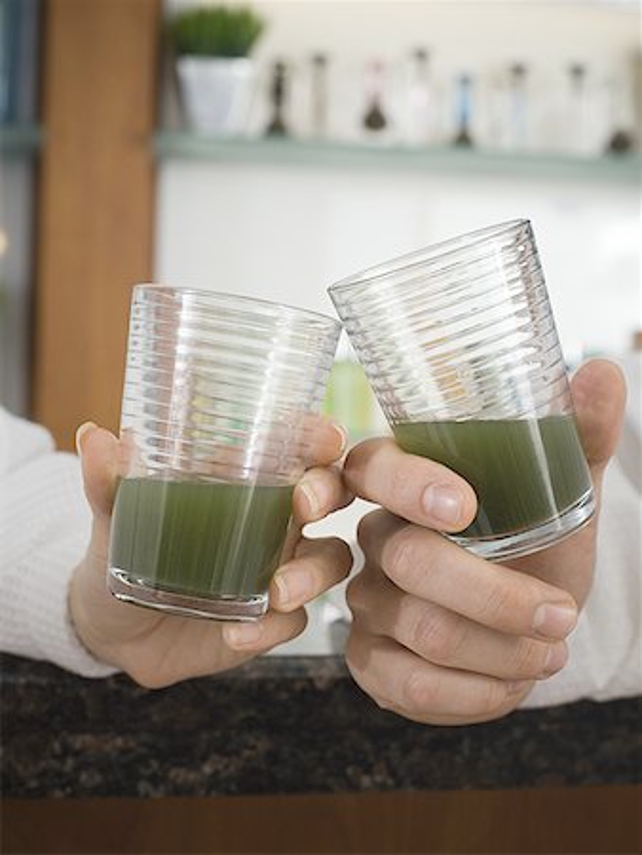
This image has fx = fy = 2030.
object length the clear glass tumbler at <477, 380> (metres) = 0.1
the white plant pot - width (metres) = 0.1
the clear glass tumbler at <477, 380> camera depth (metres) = 0.7
